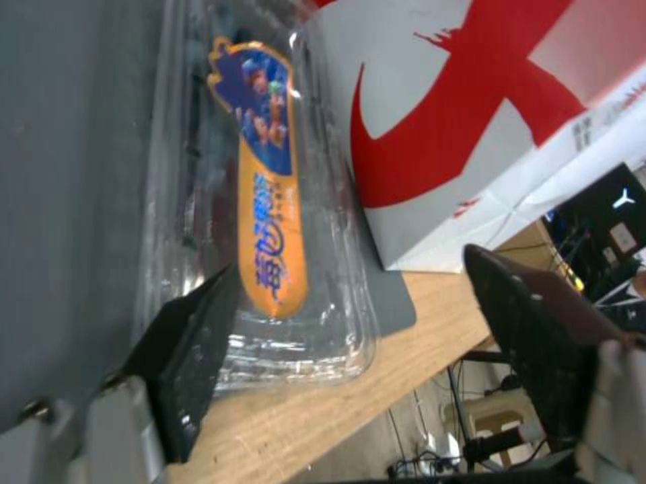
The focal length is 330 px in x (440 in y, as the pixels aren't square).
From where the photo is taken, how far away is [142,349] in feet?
0.28

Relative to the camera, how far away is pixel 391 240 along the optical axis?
0.857ft

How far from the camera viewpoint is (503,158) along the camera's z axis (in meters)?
0.21

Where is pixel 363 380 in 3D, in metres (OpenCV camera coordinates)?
(0.023, 0.057, 0.188)

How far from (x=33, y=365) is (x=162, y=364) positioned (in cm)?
4.6

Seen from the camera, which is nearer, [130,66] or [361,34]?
[130,66]

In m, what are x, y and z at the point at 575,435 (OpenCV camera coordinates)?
(0.063, 0.035, 0.081)

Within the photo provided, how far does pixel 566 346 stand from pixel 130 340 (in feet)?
0.43

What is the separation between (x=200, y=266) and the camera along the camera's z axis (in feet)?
0.46

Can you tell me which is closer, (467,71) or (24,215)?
(24,215)

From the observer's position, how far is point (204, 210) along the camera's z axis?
151 millimetres

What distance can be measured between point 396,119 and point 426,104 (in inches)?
1.02

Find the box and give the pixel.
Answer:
(262, 221)

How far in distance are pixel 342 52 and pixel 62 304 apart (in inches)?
10.62

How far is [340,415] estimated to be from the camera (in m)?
0.17

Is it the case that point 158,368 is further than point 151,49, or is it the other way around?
point 151,49

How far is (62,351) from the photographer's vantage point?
0.322 ft

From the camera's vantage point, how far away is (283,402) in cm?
14.7
